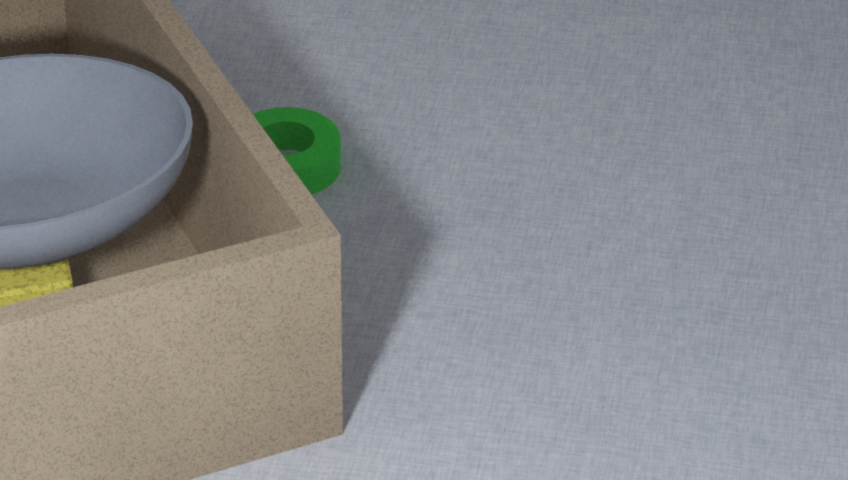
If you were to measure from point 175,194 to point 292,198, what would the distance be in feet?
0.607

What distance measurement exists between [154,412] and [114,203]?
3.85 inches

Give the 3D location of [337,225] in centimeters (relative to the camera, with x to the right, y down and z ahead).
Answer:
(-4.6, -0.8, 141.2)

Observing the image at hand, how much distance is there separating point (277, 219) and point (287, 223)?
0.014 metres

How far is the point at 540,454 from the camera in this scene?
4.158 ft

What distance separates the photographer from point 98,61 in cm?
132.8

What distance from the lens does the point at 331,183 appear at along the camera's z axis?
1.441m

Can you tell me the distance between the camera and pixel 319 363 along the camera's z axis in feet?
4.082

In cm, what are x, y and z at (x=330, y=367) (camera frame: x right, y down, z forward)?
(-4.4, 6.0, 124.9)

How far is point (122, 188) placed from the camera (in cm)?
129.7

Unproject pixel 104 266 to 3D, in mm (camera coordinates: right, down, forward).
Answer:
(-166, 14, 1376)

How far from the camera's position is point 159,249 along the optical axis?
54.66 inches

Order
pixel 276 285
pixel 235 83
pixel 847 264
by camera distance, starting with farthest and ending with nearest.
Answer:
pixel 235 83, pixel 847 264, pixel 276 285

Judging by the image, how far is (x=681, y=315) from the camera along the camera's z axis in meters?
1.353

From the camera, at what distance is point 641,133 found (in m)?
1.484

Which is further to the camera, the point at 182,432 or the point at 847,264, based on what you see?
the point at 847,264

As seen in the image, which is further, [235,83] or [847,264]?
[235,83]

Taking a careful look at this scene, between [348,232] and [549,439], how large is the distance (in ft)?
0.632

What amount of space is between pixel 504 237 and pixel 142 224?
192 mm

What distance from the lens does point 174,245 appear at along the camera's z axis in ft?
4.564

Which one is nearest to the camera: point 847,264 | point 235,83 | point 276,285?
point 276,285

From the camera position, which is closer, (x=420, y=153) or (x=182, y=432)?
(x=182, y=432)

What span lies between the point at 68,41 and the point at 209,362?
14.70 inches
